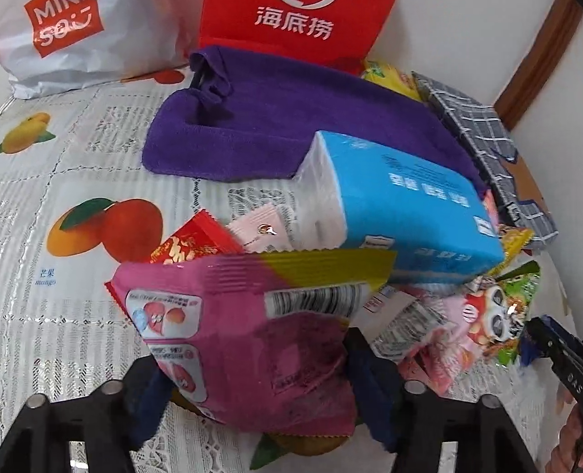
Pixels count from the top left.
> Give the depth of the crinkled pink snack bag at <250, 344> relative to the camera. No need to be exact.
3 inches.
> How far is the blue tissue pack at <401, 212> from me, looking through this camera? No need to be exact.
6 inches.
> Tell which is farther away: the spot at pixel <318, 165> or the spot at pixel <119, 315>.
The spot at pixel <318, 165>.
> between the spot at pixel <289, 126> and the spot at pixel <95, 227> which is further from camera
The spot at pixel <289, 126>.
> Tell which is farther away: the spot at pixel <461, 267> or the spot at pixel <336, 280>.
The spot at pixel <461, 267>.
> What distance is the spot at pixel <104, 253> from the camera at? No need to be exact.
6 inches.
